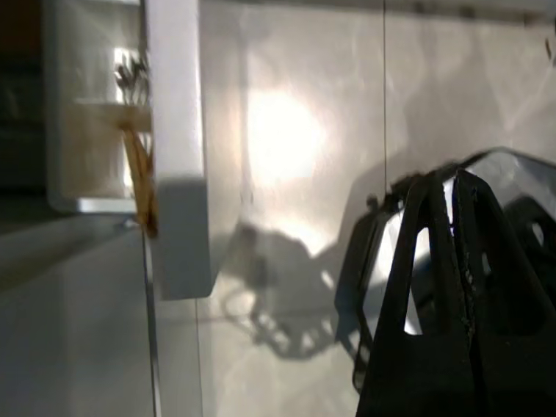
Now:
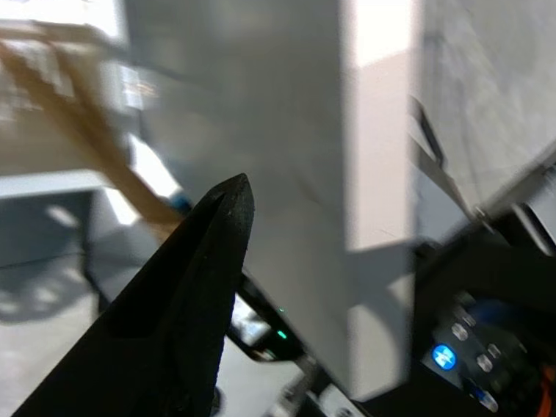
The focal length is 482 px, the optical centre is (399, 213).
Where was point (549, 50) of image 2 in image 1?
out of view
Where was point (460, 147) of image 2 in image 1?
out of view
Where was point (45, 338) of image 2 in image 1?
[302, 376]
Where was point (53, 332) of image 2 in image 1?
[308, 373]
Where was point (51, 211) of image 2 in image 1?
[322, 272]
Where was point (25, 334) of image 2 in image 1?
[290, 370]
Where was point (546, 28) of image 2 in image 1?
out of view
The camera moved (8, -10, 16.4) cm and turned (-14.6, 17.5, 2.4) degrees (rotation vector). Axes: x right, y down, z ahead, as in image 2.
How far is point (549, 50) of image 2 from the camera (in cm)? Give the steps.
In image 1: out of view, so can't triangulate
Depth by eye ≈ 125.7 cm
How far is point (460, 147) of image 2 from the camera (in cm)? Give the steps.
In image 1: out of view, so can't triangulate
Depth by eye ≈ 118.5 cm
